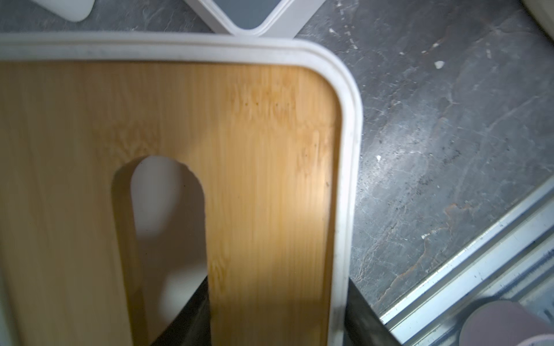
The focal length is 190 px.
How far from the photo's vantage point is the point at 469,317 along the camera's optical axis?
201 millimetres

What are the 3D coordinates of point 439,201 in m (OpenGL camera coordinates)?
(0.161, -0.034, -0.191)

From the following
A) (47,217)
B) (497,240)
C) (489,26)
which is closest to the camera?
(47,217)

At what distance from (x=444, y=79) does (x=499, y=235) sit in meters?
0.156

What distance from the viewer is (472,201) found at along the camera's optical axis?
0.623ft

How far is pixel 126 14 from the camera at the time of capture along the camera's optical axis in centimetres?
18.0

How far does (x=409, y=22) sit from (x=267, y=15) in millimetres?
139

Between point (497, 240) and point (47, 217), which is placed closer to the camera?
point (47, 217)

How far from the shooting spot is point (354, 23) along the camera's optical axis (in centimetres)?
17.5

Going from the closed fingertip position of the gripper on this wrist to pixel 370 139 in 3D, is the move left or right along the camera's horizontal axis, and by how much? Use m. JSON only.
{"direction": "right", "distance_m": 0.090}

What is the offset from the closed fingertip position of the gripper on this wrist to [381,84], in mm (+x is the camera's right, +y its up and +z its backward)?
(98, 121, -85)

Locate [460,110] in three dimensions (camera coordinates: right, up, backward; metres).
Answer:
(0.173, 0.048, -0.181)

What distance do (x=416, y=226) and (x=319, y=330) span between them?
18.4cm

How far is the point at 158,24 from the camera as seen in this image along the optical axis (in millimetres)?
180

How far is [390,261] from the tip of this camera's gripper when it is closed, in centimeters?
16.2

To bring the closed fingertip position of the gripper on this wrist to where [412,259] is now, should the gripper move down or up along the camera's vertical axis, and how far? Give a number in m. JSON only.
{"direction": "down", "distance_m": 0.039}

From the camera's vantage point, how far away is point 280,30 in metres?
0.144

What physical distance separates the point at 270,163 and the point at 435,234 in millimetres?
223

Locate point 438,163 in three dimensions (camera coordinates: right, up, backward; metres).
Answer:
(0.157, 0.002, -0.187)

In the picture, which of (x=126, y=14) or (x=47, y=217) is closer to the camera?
(x=47, y=217)

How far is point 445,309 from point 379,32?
0.269 metres

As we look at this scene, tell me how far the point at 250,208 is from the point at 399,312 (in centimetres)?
24.3

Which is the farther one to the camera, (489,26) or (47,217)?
(489,26)

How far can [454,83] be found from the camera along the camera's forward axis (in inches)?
7.02

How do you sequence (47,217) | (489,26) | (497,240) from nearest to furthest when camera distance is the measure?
(47,217) → (489,26) → (497,240)

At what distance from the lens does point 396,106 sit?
7.15 inches

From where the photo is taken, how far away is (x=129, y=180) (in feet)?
0.212
